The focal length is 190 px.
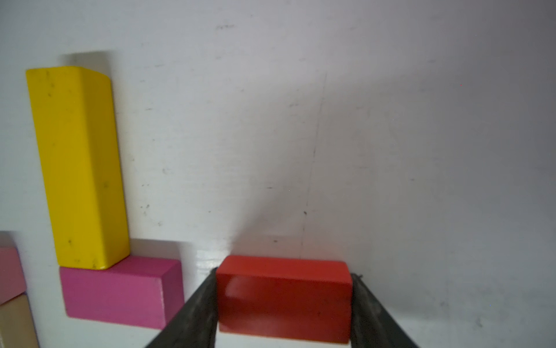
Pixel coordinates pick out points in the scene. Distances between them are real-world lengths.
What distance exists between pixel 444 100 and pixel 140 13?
14.1 cm

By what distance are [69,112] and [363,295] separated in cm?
15.0

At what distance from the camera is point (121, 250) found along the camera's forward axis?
10.6 centimetres

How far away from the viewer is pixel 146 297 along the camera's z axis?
97 mm

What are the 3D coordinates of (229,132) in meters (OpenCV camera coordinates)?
(-0.023, -0.018, 0.093)

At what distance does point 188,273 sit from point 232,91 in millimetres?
93

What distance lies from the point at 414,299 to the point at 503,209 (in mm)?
53

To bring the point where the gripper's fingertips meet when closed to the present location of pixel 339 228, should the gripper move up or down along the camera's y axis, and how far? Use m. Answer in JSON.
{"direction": "up", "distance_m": 0.026}

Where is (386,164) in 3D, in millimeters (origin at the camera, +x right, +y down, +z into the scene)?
(48, -4, 87)

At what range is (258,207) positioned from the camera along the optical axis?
0.097 metres

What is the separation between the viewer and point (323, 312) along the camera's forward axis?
0.270 ft

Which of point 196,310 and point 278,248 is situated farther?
point 278,248

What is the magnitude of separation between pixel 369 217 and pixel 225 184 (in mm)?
71

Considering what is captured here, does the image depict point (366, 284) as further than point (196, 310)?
Yes

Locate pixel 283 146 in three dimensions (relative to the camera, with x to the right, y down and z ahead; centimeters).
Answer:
(0.3, -1.2, 9.1)

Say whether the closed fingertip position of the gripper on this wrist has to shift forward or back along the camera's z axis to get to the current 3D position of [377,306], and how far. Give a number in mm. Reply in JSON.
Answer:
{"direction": "back", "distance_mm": 21}

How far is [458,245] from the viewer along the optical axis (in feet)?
0.287

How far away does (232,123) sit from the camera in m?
0.093

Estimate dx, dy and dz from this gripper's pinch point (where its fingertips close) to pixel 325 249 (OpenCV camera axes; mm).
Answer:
(18, -16, 1)

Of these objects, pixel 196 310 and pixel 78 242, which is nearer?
pixel 196 310

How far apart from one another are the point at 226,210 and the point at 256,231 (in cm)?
1.8

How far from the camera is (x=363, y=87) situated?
0.084m

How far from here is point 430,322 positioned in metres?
0.094

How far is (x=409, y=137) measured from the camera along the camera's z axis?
8.4 centimetres

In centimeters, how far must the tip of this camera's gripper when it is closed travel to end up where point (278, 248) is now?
1.7
